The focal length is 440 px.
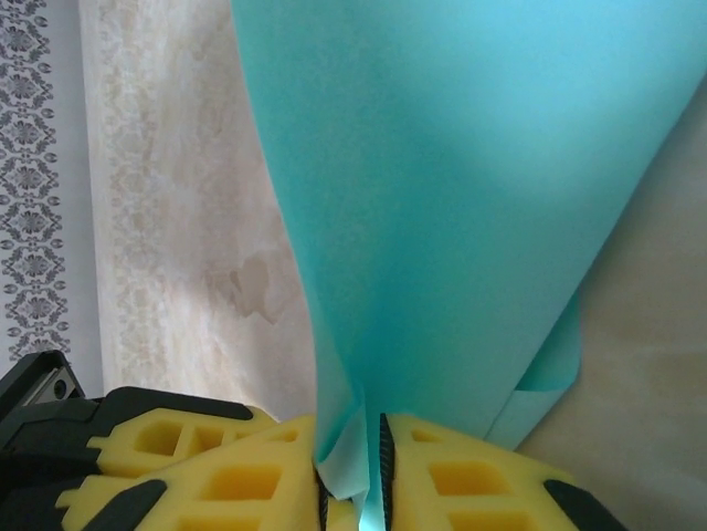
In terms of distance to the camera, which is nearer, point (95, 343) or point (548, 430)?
point (548, 430)

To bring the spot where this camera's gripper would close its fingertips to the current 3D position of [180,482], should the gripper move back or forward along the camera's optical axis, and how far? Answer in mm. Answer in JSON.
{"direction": "back", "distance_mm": 30}

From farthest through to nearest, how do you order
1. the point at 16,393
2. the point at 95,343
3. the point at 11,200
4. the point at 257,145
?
the point at 95,343
the point at 11,200
the point at 257,145
the point at 16,393

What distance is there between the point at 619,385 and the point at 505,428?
24 millimetres

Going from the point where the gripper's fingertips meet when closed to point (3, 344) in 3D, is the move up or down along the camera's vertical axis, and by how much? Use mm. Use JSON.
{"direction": "down", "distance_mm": 65}

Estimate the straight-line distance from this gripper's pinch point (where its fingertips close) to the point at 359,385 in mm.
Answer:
10

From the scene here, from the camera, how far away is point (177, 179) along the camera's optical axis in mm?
260

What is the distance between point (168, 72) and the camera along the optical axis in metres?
0.26

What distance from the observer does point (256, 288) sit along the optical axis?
0.590ft

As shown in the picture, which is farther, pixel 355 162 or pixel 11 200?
pixel 11 200

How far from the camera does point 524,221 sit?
0.08 meters

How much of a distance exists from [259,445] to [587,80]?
0.261 feet

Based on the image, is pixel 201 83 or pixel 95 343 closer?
pixel 201 83

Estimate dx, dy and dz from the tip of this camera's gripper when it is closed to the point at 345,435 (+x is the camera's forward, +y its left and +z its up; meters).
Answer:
(-0.006, 0.002, 0.002)

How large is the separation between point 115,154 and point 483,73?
43.5cm

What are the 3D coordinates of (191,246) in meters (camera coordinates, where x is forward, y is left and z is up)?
(0.247, 0.092, 0.014)

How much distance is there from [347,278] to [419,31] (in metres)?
0.05

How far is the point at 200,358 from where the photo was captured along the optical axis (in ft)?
0.81

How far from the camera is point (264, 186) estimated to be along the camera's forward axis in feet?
0.55

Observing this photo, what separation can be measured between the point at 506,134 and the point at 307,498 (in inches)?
2.67

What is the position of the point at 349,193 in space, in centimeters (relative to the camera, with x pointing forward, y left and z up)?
(9.9, 0.1, 1.7)

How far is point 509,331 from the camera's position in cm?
8.2

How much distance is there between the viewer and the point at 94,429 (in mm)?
107

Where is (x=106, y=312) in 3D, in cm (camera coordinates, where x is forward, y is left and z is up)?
(54.7, 31.4, -5.3)

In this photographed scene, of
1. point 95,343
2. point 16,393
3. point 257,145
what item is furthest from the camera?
point 95,343

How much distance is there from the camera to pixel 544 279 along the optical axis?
7.6 centimetres

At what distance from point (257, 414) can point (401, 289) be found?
2.35 inches
